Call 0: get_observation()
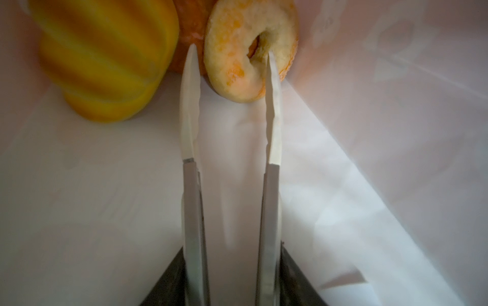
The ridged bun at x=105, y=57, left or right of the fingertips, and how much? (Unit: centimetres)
6.8 left
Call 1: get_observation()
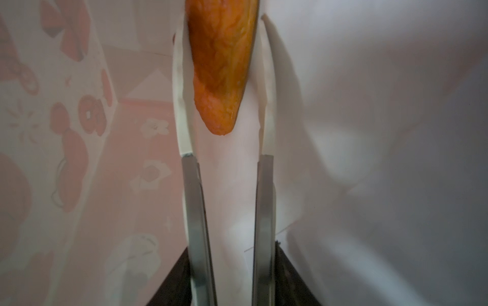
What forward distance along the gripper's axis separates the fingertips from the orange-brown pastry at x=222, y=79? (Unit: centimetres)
7.8
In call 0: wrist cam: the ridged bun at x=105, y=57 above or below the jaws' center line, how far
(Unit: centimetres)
9.0 up
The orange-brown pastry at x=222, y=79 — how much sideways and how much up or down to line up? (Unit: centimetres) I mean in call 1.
0.7 left; 7.7 up
